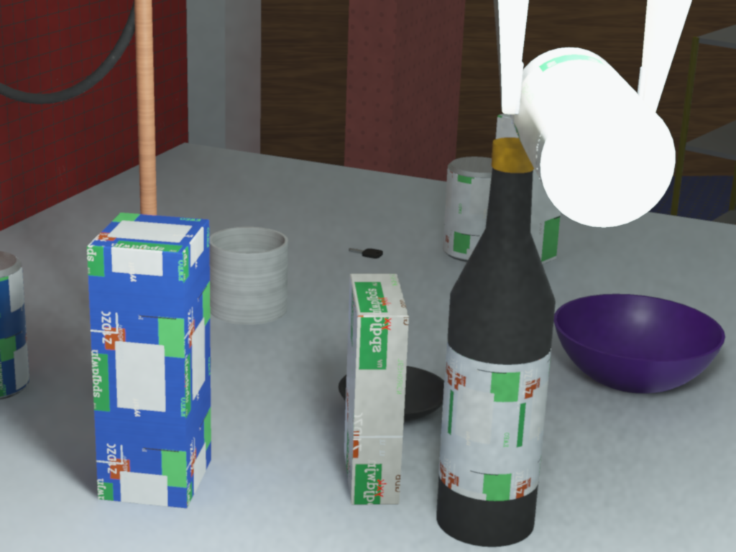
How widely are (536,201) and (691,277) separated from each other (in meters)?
0.20

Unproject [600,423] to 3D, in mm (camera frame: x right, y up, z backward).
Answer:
(207, -132, -1172)

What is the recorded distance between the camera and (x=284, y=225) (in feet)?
5.39

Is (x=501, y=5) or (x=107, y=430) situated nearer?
(x=501, y=5)

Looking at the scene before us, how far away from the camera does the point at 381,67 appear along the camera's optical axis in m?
3.28

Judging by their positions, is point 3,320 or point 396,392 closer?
point 396,392

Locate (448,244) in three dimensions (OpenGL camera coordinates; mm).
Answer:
(95, 37, -1550)

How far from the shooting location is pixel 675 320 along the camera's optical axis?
1301mm

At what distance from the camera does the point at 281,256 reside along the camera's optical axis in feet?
4.41

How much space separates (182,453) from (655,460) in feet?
1.32

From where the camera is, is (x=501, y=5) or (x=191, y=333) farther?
(x=191, y=333)

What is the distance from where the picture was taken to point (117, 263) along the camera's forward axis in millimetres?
948

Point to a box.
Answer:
(375, 388)

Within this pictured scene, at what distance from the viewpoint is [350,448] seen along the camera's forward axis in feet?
3.40

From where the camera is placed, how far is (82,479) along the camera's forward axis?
1.05 meters

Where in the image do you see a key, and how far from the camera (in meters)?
[368,252], 1.551 meters

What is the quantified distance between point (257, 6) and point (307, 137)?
1.53 metres

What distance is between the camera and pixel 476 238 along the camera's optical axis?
5.009 feet

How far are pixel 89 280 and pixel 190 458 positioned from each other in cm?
16.3
